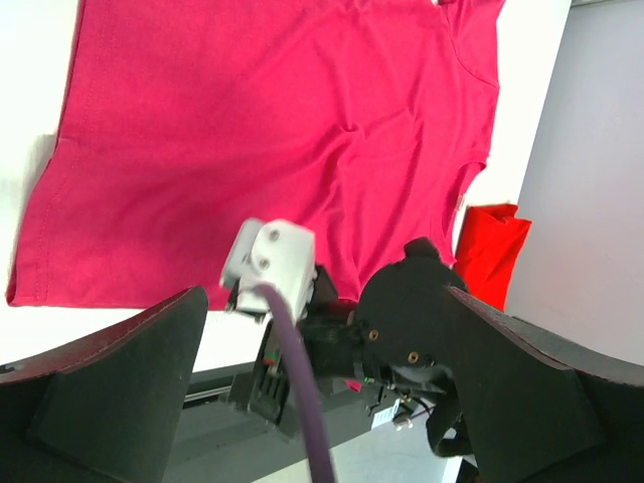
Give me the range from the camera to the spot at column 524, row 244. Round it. 87 centimetres
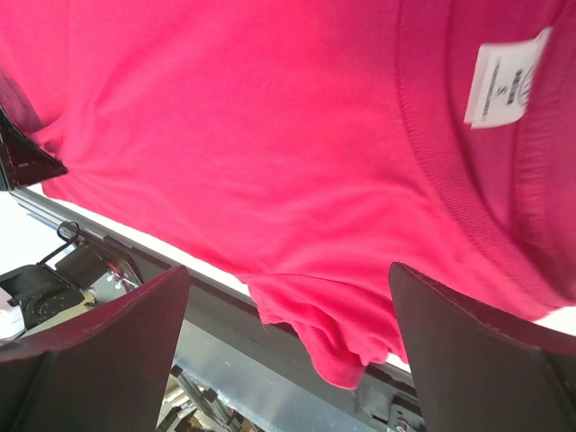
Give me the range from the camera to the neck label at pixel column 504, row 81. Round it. 13 centimetres
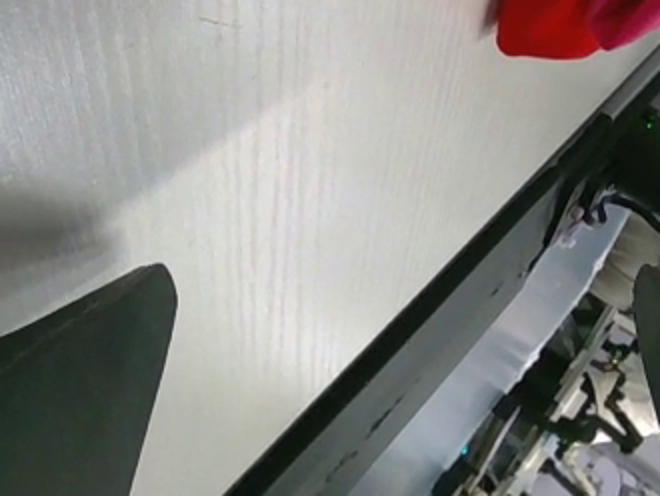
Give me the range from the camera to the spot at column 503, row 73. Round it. 28 centimetres
